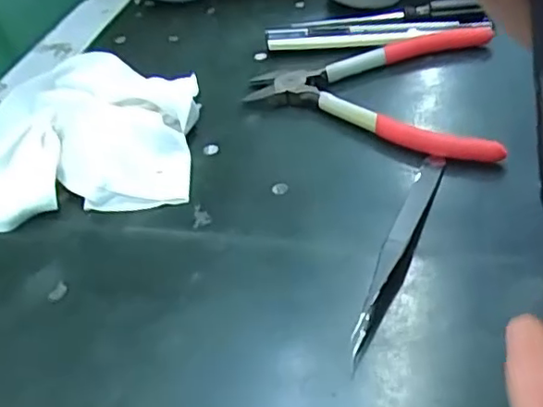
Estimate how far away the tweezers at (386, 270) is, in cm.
25.7
